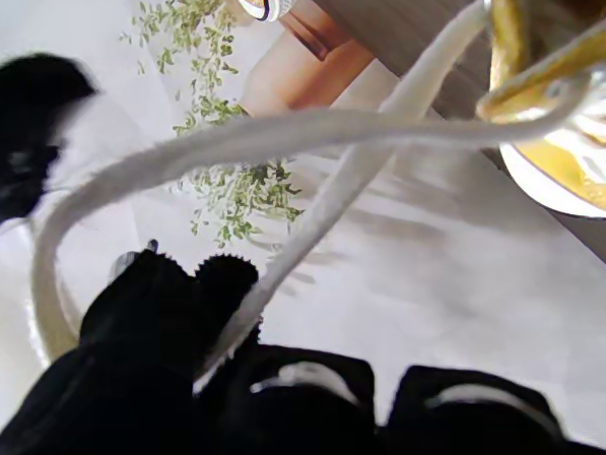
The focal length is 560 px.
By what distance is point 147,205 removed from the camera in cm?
54.3

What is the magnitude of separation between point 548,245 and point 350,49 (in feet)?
0.744

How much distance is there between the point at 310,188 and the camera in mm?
490

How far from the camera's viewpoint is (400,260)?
1.498 feet

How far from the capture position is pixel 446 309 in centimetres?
44.0

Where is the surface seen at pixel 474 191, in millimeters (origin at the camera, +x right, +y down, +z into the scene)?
(131, -26, 444)

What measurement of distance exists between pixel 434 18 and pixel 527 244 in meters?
0.180

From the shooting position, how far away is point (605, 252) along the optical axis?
0.383 m

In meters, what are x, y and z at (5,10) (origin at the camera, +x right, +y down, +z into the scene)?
(-0.318, -0.229, 0.607)

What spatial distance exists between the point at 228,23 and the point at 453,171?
24.9 centimetres

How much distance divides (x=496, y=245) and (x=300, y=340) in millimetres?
176

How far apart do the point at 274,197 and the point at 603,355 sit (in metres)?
0.286

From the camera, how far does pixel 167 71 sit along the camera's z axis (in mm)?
549

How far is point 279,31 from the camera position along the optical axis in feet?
1.702

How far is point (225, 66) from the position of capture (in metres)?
0.531

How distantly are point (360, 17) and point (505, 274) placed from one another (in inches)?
8.74

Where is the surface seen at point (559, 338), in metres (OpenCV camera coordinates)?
(0.188, 0.083, 0.410)

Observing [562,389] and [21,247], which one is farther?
[21,247]

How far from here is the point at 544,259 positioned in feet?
1.377

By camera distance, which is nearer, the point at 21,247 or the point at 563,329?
the point at 563,329
